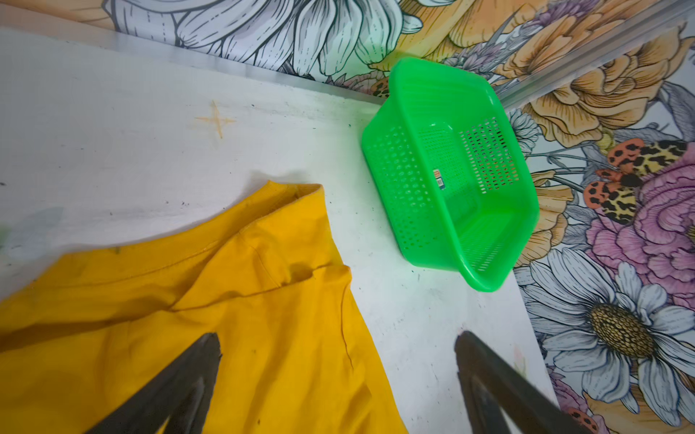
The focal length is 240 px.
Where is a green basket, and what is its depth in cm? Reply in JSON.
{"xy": [440, 145], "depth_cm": 47.8}
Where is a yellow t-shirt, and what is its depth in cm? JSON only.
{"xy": [249, 277], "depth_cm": 20.5}
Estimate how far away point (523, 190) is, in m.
0.476
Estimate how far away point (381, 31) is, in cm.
29.8
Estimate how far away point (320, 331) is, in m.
0.229
